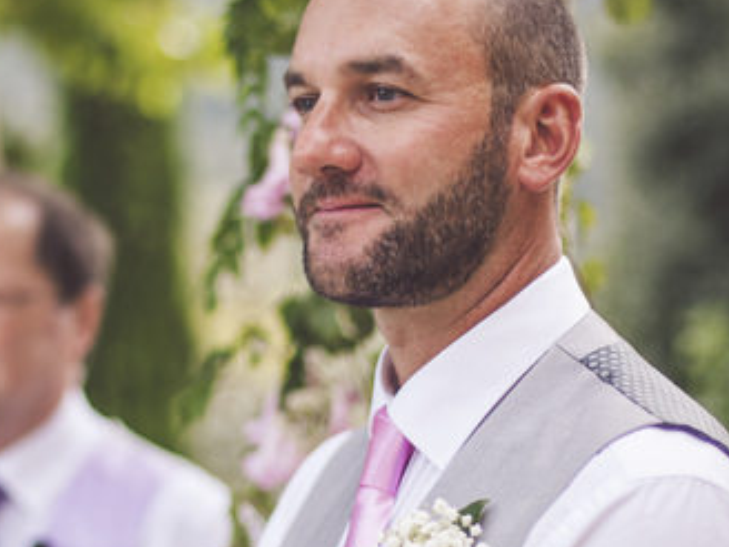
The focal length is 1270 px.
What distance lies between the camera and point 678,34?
12070 millimetres

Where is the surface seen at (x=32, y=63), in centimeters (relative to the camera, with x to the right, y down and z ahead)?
(-204, -130, 767)

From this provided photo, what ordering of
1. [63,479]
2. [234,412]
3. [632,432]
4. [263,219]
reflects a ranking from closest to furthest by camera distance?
[632,432], [263,219], [63,479], [234,412]

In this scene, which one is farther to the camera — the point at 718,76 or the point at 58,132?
the point at 718,76

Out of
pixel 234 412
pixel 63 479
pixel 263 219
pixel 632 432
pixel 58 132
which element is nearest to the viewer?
pixel 632 432

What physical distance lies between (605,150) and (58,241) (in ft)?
36.4

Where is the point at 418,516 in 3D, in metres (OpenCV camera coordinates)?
(0.05, 0.24, 1.27)

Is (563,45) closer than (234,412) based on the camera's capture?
Yes

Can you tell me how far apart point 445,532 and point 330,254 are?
325mm

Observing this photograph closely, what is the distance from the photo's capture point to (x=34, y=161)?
8.63m

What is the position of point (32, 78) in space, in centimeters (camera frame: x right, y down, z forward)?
(-245, -144, 919)

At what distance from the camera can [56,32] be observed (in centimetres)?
580

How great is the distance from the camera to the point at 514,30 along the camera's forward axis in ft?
4.51

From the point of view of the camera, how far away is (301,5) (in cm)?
185

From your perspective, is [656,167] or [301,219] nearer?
[301,219]

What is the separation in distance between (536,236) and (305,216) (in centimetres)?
26

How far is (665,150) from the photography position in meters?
12.1

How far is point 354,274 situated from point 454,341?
0.14m

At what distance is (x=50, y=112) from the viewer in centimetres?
855

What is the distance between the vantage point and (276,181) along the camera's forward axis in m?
1.82

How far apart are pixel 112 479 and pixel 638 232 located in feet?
33.6

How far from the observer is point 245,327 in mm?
1949

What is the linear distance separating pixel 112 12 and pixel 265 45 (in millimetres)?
4084
